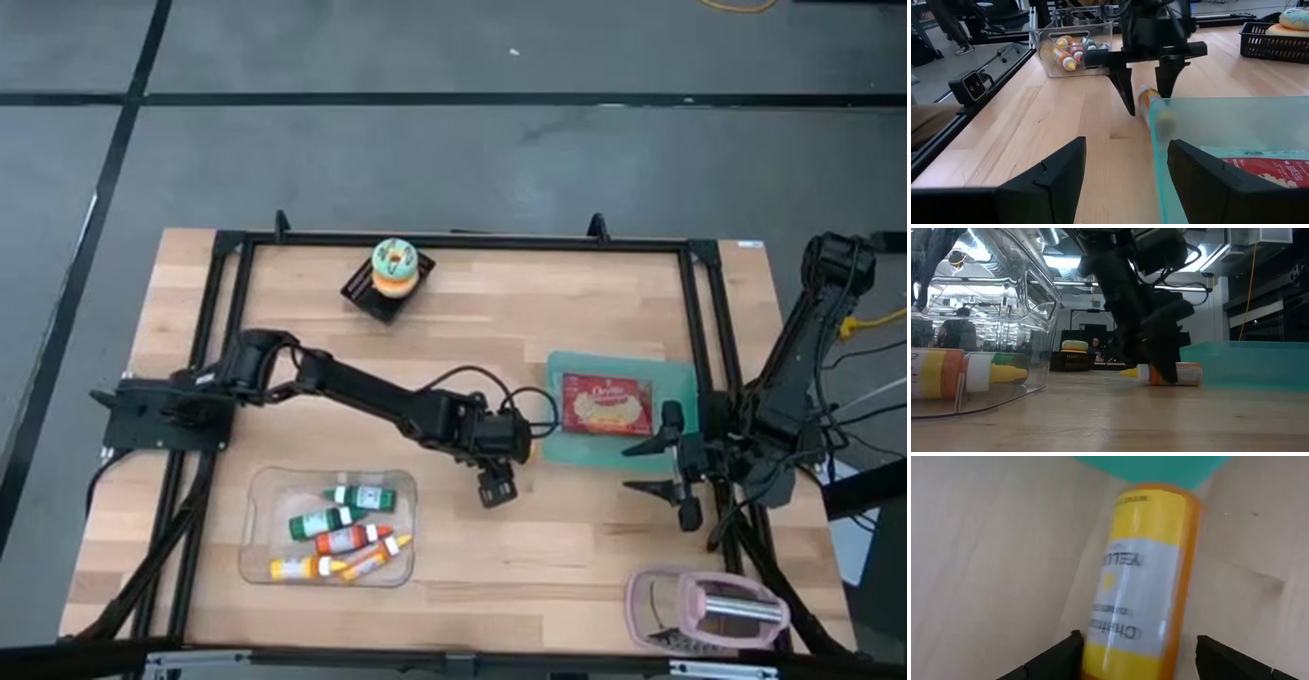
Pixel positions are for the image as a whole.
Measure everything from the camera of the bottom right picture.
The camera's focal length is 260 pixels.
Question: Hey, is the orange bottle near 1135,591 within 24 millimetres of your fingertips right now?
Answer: no

